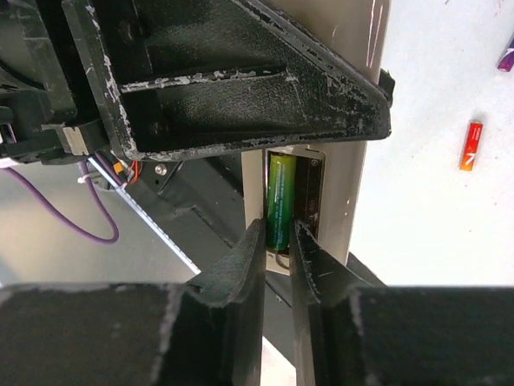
Operator: Assuming they are the same real size, which would fill more of this camera's frame, the green battery at pixel (280, 163) or the red battery at pixel (476, 129)?
Robot: the green battery
Operator: Using only one horizontal arrow key, which one, right or left, walks a crosshair from the green battery at pixel (280, 163) onto the red battery at pixel (476, 129)?
Robot: right
Operator: If the robot clears objects from left to right in the image, which does it pick first, the green battery at pixel (280, 163) or the red battery at pixel (476, 129)?
Robot: the green battery
Operator: Which wording, farther from or closer to, turns 'the red battery at pixel (476, 129) is ___ the lens than the green battery at pixel (280, 163)' into an incorrect statement?
Robot: closer to
